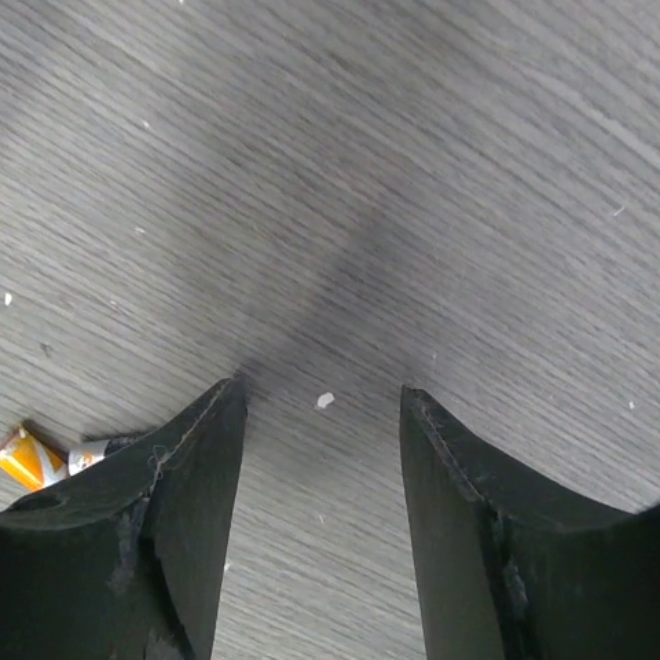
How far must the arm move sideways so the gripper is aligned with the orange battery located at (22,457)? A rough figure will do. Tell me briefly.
7 centimetres to the left or so.
